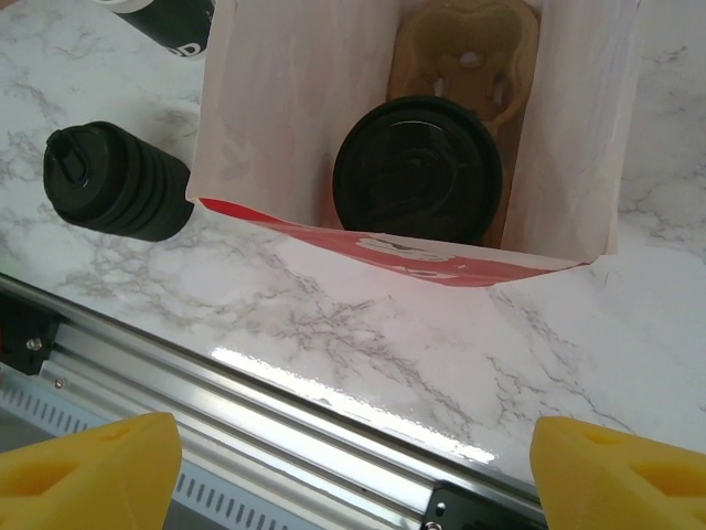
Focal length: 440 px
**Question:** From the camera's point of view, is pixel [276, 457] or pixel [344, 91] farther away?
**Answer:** I think pixel [276, 457].

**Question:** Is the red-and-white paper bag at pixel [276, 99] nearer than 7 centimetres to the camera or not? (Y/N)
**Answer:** N

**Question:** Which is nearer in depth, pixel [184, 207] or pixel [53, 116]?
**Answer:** It's pixel [184, 207].

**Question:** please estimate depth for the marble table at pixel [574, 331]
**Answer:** Approximately 33.7 centimetres.

